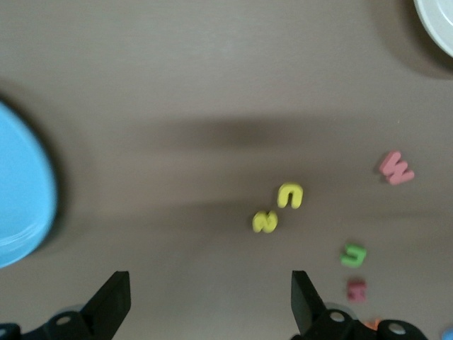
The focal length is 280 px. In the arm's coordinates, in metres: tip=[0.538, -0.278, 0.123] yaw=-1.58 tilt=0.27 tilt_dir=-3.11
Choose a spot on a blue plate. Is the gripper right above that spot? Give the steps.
Blue plate: pixel (27, 178)
Spot straight below the gripper: (216, 189)
Error right in the image ~ -0.186 m
Error up in the image ~ 0.020 m
Image right, in the arm's axes = (cos(yaw), sin(yaw)) = (cos(-1.58), sin(-1.58)) = (-0.009, -1.000)
Image up, in the arm's axes = (-sin(yaw), cos(yaw)) = (1.000, -0.009)
Move = error right * image right + error up * image up = -0.186 * (-0.009, -1.000) + 0.020 * (1.000, -0.009) = (0.022, 0.186) m
Target = tip + move = (0.538, -0.278) + (0.022, 0.186) = (0.560, -0.092) m
Length of the move = sqrt(0.022**2 + 0.186**2) = 0.187 m
Lined up (within 0.02 m)? 0.187 >= 0.02, so no
